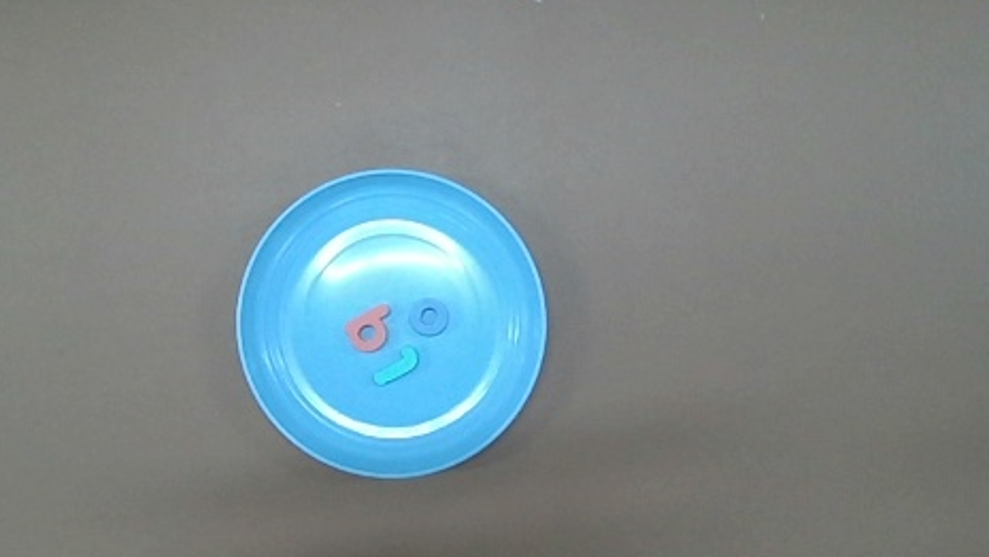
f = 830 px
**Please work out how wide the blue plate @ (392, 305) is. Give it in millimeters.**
about 197 millimetres

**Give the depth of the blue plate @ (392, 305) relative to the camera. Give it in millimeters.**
about 542 millimetres

